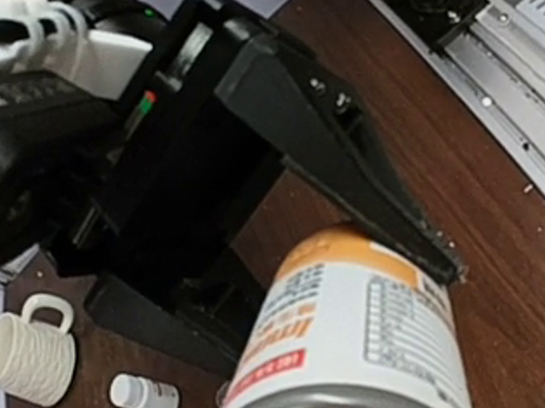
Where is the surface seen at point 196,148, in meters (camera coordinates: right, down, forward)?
(-0.021, -0.016, 0.163)

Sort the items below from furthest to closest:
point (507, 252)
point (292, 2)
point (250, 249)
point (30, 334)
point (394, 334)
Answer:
point (292, 2) > point (30, 334) > point (250, 249) > point (507, 252) > point (394, 334)

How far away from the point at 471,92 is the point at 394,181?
335 millimetres

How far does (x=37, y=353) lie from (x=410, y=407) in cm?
62.7

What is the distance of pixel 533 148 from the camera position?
1.284 feet

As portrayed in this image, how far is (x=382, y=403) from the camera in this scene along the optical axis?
85 mm

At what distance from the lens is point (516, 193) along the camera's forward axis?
15.25 inches

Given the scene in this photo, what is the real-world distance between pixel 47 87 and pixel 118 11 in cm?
9.0

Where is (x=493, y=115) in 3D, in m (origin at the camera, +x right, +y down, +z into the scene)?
(0.171, -0.069, 0.426)

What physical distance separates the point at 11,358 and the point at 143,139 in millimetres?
545

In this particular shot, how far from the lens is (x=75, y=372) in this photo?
2.145 feet

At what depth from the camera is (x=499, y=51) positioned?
0.44 m

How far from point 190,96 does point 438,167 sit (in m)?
0.33

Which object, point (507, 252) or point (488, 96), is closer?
point (507, 252)

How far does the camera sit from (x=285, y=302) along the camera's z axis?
0.416 feet

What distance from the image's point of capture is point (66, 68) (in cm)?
13.0

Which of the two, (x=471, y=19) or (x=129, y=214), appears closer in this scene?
(x=129, y=214)

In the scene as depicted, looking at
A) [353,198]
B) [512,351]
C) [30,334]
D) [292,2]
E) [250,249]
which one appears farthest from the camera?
[292,2]

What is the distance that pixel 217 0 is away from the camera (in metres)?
0.15

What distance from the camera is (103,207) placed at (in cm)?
16.7

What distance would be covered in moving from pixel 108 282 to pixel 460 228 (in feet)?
0.99

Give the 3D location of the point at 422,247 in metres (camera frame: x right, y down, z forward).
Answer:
(0.038, 0.011, 0.145)
